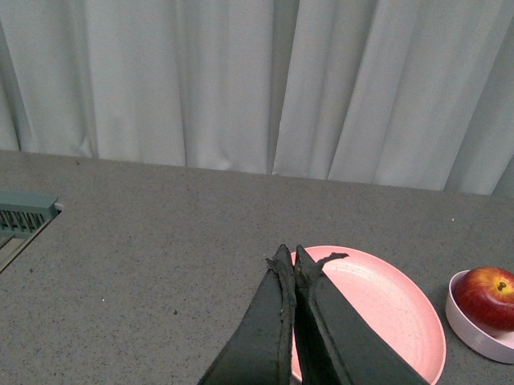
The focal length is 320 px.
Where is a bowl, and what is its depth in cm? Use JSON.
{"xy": [496, 348], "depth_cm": 37.2}
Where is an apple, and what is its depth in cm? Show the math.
Location: (484, 292)
Edges: (483, 267), (483, 330)
Size in the image = 330 − 267 = 63 px
Actual size ≈ 7.8 cm
Distance from the camera = focal length × actual size / size in the image = 320 × 7.8 / 63 = 39.6 cm
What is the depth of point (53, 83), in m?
0.660
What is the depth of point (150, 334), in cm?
38.6
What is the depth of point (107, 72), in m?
0.639
